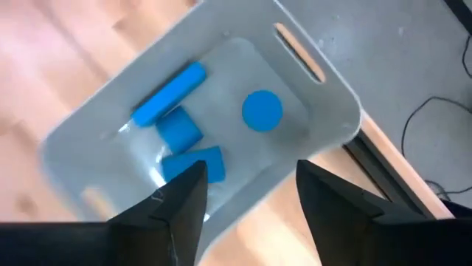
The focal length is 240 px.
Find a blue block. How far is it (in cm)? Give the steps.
Position in the image: (181, 86)
Edge pixels: (136, 124), (203, 67)
Apparent span = √((203 − 136)² + (124 − 67)²) = 88 px
Real span ≈ 7.5 cm
Depth = focal length × real span / apparent span = 240 × 7.5 / 88 = 20.5 cm
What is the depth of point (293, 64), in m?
0.194
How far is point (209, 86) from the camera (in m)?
0.232
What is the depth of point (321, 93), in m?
0.188
